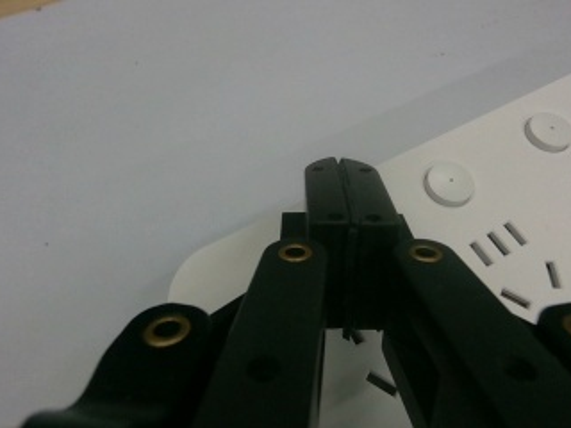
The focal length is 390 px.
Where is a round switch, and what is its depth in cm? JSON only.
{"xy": [450, 184], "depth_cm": 11.8}
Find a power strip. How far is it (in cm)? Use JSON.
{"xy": [545, 189], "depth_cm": 12.0}
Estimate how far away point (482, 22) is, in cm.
20.5
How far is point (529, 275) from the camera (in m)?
0.106
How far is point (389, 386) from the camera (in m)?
0.092
